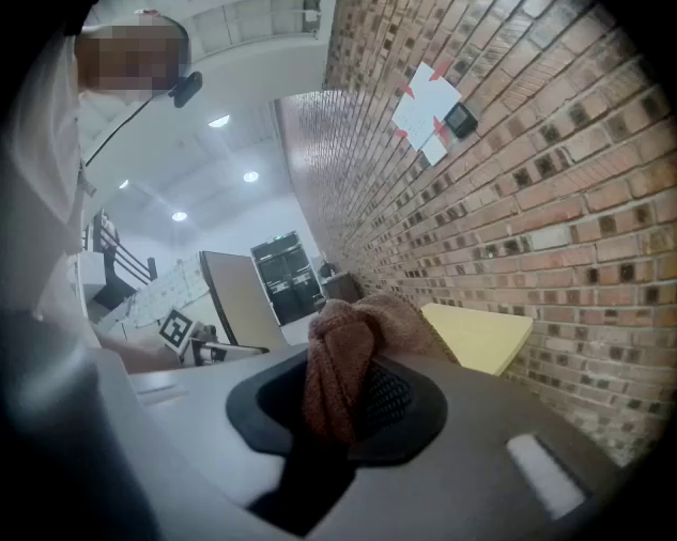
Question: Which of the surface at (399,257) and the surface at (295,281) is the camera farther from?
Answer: surface at (295,281)

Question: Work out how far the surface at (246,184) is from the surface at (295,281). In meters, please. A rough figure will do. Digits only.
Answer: 3.9

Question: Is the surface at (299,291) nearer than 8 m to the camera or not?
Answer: Yes

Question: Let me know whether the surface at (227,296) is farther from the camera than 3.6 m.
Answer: No

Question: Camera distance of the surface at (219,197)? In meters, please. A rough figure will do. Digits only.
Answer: 4.9

